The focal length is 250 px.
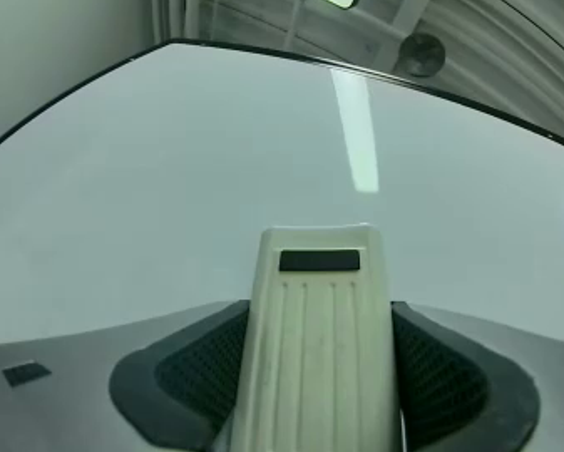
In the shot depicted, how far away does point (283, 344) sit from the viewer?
0.09 meters

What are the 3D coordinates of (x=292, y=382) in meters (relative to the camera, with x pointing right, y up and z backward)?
(0.002, -0.052, -0.081)

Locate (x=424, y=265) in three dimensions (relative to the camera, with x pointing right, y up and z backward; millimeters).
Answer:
(79, -25, -131)

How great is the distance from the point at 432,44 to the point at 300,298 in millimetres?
1158

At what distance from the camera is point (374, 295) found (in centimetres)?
9.1

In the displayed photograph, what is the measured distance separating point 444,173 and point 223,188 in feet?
0.55

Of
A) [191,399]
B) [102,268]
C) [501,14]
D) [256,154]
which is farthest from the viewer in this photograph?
[501,14]

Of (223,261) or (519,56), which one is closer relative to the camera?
(223,261)

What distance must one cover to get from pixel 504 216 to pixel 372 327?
0.477ft

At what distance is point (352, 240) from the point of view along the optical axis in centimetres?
10.1

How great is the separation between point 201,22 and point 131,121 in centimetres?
195.8

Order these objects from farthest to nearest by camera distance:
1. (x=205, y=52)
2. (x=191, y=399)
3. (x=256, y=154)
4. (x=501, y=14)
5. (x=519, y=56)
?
(x=519, y=56) → (x=501, y=14) → (x=205, y=52) → (x=256, y=154) → (x=191, y=399)

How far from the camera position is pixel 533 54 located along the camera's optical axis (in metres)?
0.71

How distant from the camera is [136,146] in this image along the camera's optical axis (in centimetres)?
20.5

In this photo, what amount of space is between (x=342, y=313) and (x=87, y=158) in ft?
0.79

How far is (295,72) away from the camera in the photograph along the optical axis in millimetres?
280

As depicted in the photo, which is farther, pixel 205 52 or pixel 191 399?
pixel 205 52

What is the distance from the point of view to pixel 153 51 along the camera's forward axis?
36.6 centimetres

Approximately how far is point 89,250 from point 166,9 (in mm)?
1986

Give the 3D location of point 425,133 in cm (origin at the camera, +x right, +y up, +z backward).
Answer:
(13.3, 8.3, -20.0)

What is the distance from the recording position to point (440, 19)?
86.2cm

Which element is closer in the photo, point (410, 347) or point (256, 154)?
point (410, 347)

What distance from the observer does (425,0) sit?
2.394ft
